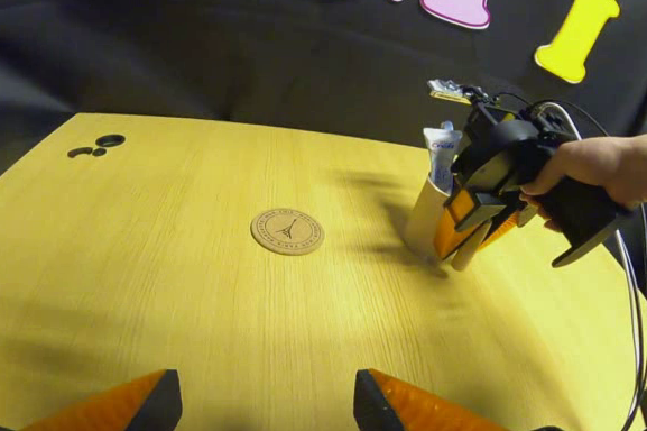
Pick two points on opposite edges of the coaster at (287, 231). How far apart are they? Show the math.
Actual size ≈ 9.3 cm
Edges: (250, 231), (323, 231)
Apparent size = 323 − 250 = 73 px
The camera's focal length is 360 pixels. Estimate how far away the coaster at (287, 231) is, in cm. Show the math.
Distance from the camera = focal length × actual size / apparent size = 360 × 9.3 / 73 = 45.9 cm
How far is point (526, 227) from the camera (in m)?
0.552
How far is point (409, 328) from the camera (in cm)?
33.6
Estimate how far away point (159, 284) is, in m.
0.345
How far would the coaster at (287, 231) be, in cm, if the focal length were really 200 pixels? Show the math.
Distance from the camera = focal length × actual size / apparent size = 200 × 9.3 / 73 = 25.5 cm
